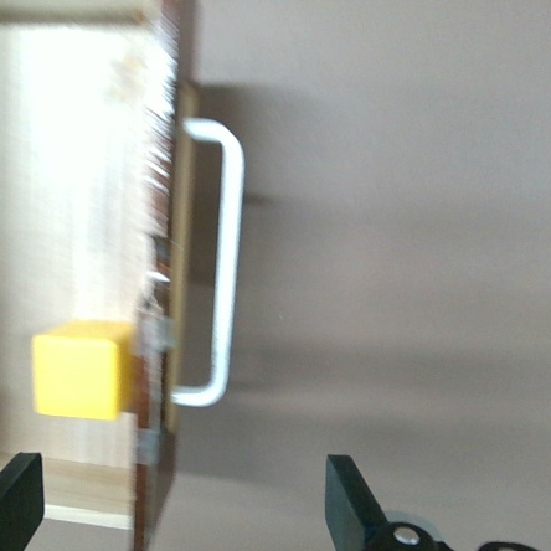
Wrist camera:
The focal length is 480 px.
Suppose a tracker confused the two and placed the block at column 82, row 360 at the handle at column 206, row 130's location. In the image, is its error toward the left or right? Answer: right
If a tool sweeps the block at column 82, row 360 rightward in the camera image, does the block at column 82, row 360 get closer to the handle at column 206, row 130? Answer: yes
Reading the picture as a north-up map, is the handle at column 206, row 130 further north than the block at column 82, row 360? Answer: yes
